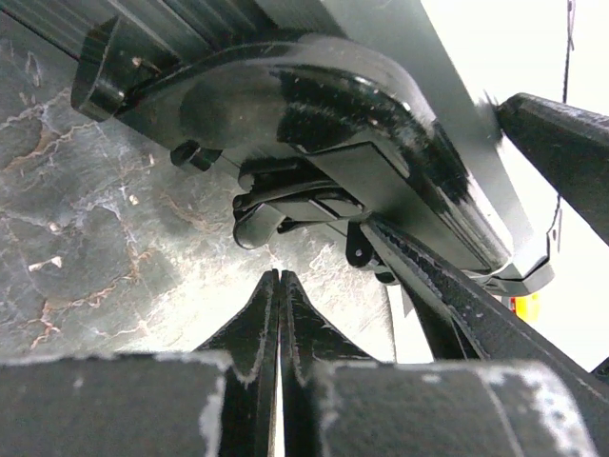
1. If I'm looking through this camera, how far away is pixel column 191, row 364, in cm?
About 3.3 centimeters
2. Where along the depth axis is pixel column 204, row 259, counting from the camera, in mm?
About 161 millimeters
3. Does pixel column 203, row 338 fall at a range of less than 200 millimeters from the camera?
Yep
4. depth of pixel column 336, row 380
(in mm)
About 33 millimeters
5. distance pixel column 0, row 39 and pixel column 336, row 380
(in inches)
About 5.0 inches
